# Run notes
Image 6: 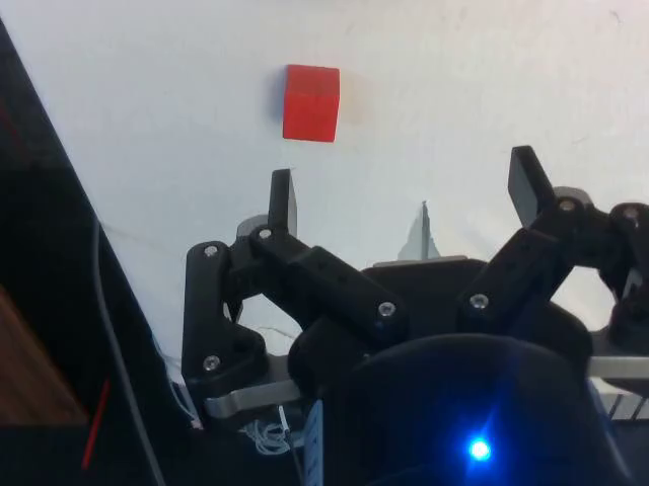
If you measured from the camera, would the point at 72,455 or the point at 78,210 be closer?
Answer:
point at 72,455
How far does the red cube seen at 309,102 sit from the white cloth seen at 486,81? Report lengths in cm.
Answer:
17.2
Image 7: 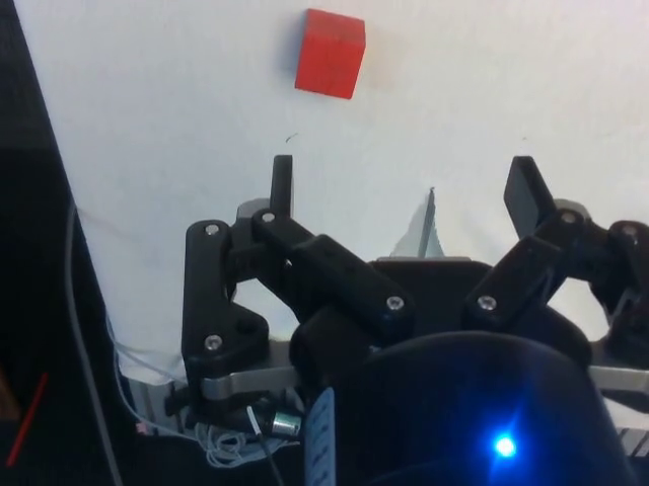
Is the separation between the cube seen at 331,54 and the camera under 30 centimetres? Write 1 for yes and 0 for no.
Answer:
0
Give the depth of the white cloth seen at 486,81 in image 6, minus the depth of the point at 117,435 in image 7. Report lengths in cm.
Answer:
-40.3
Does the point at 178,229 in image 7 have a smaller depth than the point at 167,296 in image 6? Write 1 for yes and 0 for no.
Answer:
1
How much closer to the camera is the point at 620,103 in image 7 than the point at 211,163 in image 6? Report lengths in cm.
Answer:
8.7
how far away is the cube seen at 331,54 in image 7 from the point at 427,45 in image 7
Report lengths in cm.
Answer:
9.8
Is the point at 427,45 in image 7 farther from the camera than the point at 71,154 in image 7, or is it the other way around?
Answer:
point at 71,154 in image 7
